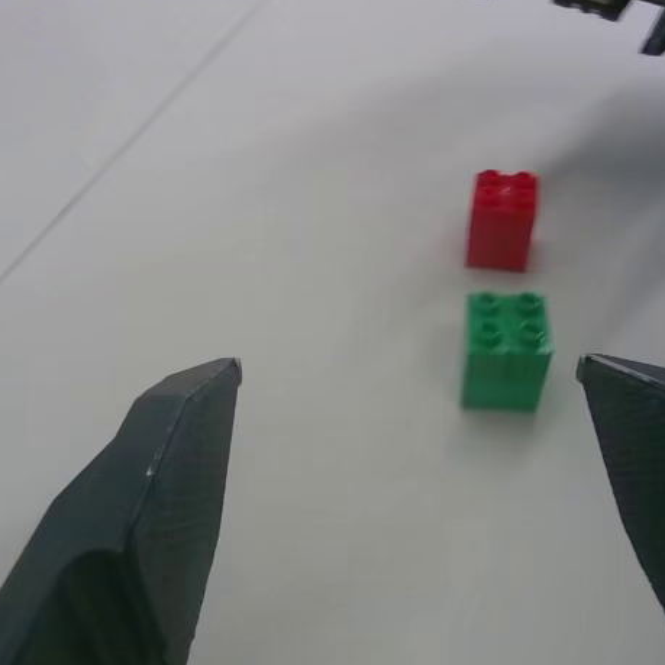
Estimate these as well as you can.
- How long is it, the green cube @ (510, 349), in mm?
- 46 millimeters.
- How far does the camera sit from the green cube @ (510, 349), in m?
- 0.214 meters.
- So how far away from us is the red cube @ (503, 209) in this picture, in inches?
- 10.8 inches.
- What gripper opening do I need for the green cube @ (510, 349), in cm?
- 3.1 centimeters.
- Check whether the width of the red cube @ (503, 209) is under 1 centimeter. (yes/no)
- No.
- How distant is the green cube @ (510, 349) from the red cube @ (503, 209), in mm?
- 90 millimeters.
